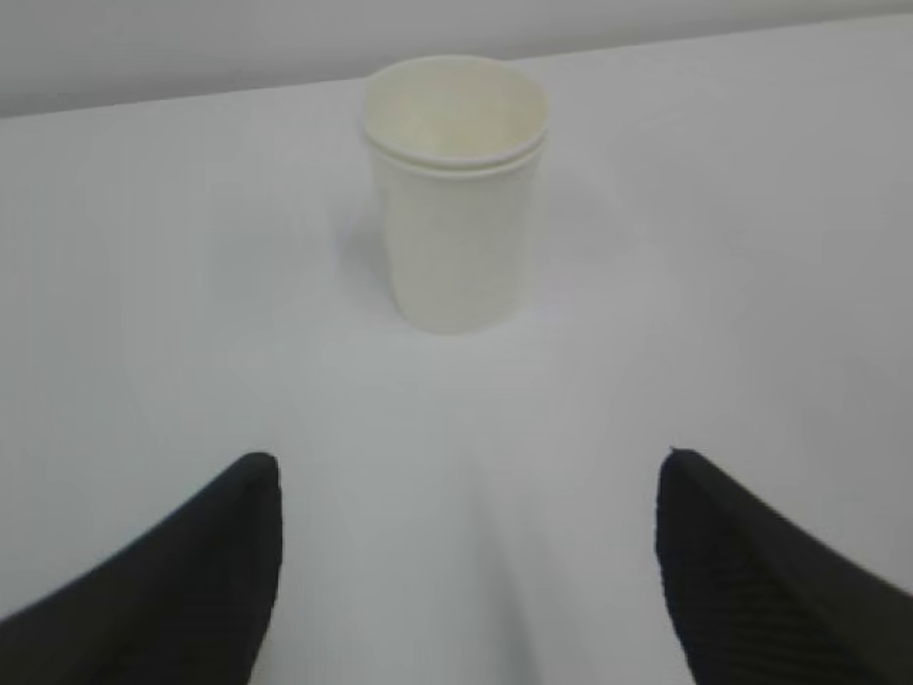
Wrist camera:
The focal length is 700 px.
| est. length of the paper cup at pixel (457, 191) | 11 cm. |
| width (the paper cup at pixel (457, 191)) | 5 cm. |
